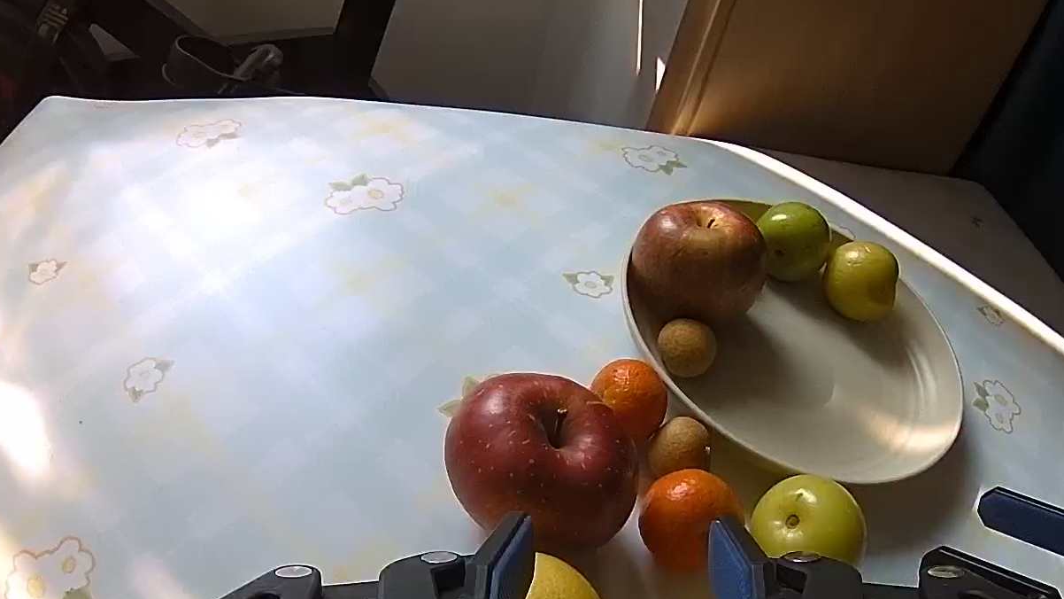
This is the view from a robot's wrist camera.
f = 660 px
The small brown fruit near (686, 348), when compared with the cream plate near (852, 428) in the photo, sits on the left.
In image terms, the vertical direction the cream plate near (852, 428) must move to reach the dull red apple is up.
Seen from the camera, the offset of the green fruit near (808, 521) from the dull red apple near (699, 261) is 35 millimetres right, 105 millimetres down and 58 millimetres back.
